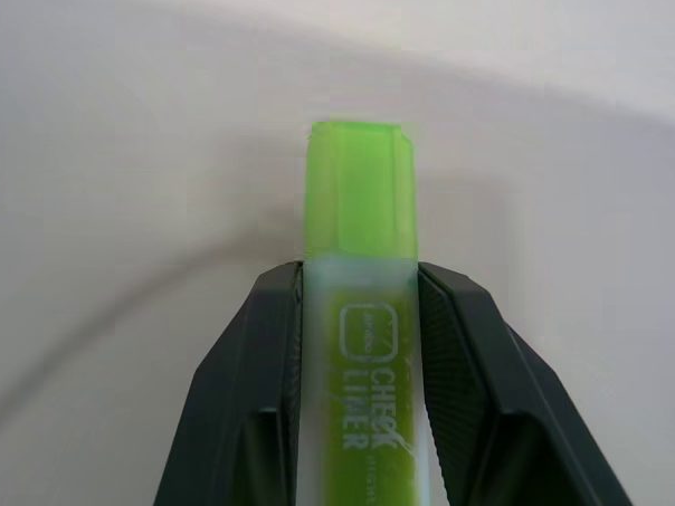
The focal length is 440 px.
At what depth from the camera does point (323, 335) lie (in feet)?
0.28

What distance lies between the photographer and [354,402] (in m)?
0.08

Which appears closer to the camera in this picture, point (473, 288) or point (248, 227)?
point (473, 288)

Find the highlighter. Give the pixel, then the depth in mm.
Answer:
(360,349), 83 mm

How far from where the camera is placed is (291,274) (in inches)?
3.48

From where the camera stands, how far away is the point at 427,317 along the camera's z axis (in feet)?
0.28

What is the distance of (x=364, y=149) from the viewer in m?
0.10

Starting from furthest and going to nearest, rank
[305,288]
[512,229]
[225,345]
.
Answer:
[512,229], [305,288], [225,345]

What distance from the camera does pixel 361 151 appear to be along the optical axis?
95mm

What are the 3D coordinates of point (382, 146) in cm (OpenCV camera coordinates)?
(1.0, -2.3, 9.5)

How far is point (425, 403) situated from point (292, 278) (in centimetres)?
3.5

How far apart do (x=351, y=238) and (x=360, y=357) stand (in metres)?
0.02

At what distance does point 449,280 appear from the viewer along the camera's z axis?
84 mm

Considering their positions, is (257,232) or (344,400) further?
(257,232)

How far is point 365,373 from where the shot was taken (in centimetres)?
8.2

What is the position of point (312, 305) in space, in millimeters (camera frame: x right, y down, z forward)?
(-5, 10, 87)

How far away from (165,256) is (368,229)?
49 millimetres
